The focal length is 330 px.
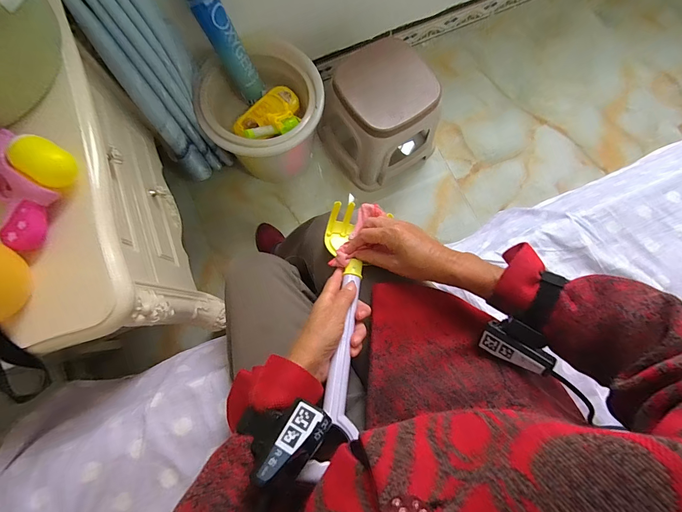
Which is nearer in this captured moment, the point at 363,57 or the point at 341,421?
the point at 341,421

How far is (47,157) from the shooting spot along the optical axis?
367 mm

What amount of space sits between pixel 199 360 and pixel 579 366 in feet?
1.579

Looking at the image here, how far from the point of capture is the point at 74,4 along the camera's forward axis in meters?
0.484

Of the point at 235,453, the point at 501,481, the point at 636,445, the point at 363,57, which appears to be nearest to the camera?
the point at 636,445

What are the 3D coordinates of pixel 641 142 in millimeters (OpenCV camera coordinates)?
(960, -361, 1067)

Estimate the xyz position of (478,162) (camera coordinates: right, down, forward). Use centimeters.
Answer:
(43.4, -29.3, 105.4)

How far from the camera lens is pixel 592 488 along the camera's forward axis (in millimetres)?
153

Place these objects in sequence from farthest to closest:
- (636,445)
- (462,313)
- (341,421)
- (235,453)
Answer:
(462,313) → (341,421) → (235,453) → (636,445)

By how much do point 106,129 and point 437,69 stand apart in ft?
3.260

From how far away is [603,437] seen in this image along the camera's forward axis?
6.54 inches

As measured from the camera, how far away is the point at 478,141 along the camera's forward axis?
1108mm

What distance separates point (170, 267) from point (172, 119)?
1.088 feet

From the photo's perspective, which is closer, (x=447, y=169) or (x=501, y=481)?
(x=501, y=481)

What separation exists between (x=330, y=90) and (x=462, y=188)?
1.595 feet

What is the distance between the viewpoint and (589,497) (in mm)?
152

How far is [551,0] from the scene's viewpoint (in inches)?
45.24

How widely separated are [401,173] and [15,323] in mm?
937

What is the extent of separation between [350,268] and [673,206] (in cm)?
51.4

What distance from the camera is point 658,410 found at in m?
0.238

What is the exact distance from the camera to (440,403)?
308 mm

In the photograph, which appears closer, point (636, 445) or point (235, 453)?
point (636, 445)

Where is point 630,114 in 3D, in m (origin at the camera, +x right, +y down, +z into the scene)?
(0.936, -0.456, 1.081)
